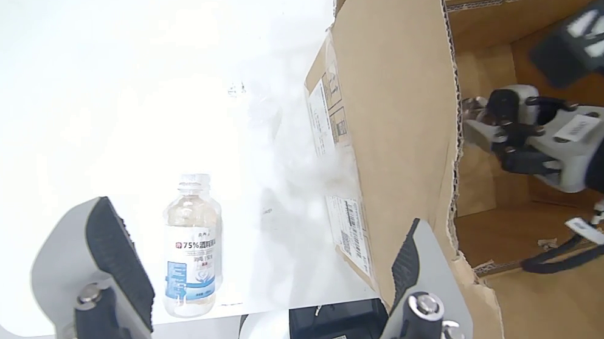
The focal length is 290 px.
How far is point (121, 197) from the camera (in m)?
0.394
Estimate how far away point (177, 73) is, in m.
0.376
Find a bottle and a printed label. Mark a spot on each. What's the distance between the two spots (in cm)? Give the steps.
Bottle: at (190, 217), depth ~ 35.1 cm
Printed label: at (190, 279), depth ~ 35.2 cm
Difference in the image plane ~ 7.5 cm
Depth difference = 35.2 - 35.1 = 0.1 cm
Straight-line distance = sqrt(difference in the image plane**2 + depth difference**2) = sqrt(7.5**2 + 0.1**2) = 7.5 cm
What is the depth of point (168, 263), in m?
0.354
